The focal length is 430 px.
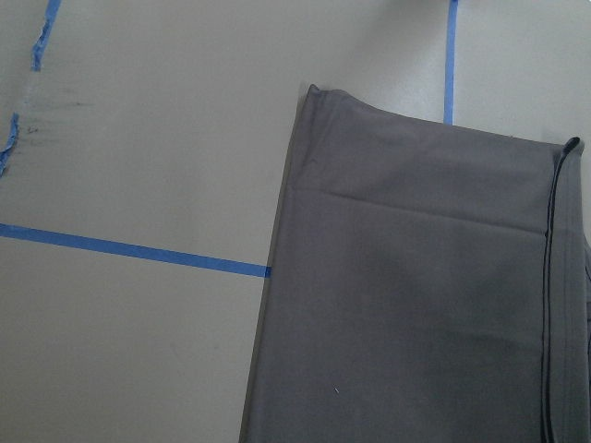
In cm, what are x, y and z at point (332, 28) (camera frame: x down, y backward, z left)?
(-20.6, -45.0, -3.9)

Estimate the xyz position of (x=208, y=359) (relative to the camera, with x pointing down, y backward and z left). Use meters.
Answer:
(0.109, -0.347, 0.071)

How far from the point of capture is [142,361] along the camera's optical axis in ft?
1.108

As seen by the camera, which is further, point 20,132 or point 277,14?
point 277,14

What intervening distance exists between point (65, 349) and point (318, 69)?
0.339 meters

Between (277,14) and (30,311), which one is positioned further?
(277,14)

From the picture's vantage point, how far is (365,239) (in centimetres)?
39.7

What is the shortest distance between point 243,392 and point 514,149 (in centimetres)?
36.4

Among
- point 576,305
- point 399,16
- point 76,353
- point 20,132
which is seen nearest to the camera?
point 76,353

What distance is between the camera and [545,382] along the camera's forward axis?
1.289 feet

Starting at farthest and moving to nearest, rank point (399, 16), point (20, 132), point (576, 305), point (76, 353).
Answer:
point (399, 16)
point (576, 305)
point (20, 132)
point (76, 353)

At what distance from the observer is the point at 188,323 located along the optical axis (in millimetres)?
351

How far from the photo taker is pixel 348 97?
432 mm

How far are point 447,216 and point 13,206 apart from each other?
384 mm

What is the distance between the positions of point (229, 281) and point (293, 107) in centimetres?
17.9

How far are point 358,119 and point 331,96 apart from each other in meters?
0.036

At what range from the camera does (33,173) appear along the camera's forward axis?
35.8 centimetres

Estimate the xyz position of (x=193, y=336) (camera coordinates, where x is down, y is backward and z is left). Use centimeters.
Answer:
(9.1, -34.9, 8.3)

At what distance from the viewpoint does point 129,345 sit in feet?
1.112

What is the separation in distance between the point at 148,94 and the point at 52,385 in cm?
25.6

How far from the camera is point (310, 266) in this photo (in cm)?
38.0

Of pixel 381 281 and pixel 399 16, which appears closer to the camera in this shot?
pixel 381 281

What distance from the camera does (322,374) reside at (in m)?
0.360
